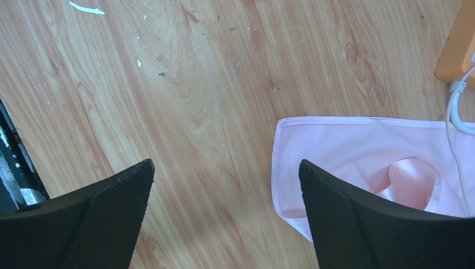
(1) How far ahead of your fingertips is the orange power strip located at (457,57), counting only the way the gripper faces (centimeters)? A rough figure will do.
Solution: 15 centimeters
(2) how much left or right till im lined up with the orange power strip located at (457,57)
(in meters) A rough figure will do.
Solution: Right 0.25 meters
